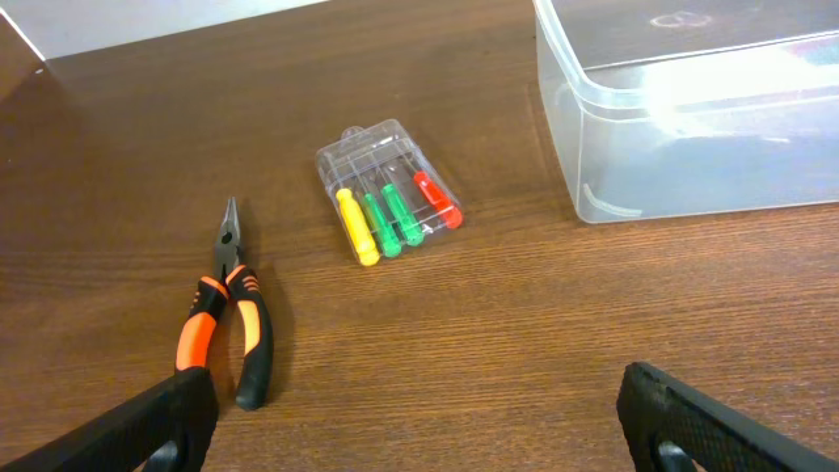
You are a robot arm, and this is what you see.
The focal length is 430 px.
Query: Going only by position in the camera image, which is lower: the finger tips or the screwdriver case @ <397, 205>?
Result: In the camera image, the finger tips appear lower than the screwdriver case @ <397, 205>.
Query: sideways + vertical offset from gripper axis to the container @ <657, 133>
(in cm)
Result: The sideways and vertical offset from the gripper's axis to the container @ <657, 133> is 10.8 cm to the right and 3.0 cm up.
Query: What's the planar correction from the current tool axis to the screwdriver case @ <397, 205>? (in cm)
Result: The gripper should go 1.5 cm to the left and 3.3 cm down.
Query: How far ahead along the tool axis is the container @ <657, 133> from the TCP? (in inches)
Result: That'd be 4.9 in.
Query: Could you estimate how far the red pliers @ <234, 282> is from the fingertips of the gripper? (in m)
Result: approx 0.198 m
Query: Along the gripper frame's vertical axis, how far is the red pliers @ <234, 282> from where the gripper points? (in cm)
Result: The gripper's vertical error to the red pliers @ <234, 282>, expressed in its own frame, is 6.6 cm down.
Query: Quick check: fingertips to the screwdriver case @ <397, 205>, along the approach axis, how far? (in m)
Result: Approx. 0.192 m.
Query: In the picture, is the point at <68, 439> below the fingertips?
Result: Yes.
